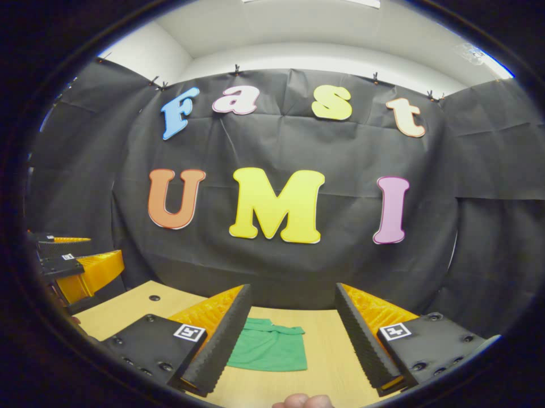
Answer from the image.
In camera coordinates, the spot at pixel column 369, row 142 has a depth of 0.684 m.
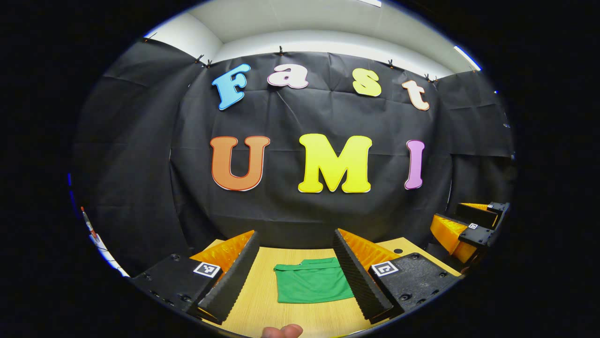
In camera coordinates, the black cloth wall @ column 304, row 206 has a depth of 0.663 m.
